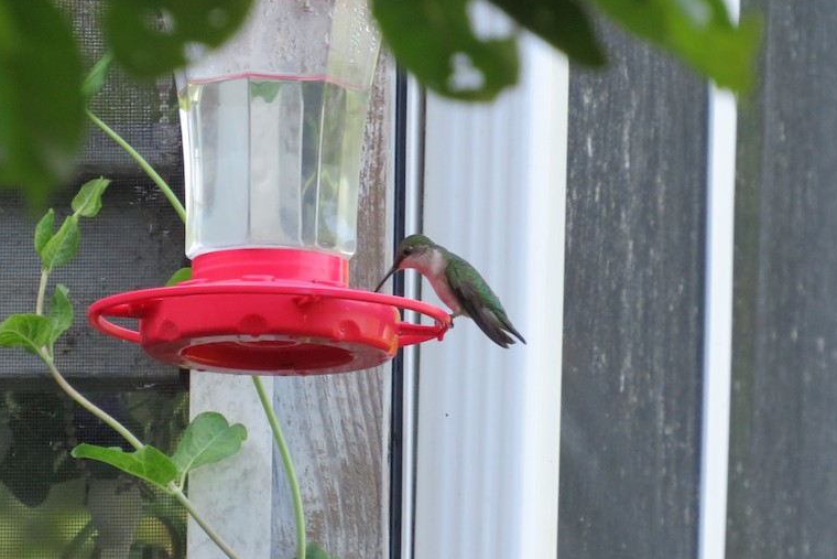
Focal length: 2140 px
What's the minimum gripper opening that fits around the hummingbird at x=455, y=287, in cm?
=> around 2.5 centimetres
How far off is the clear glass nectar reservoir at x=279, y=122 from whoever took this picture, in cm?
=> around 109.1 centimetres
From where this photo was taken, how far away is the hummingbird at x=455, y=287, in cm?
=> around 114.7 centimetres
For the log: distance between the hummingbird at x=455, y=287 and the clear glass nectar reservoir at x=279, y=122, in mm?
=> around 133 millimetres
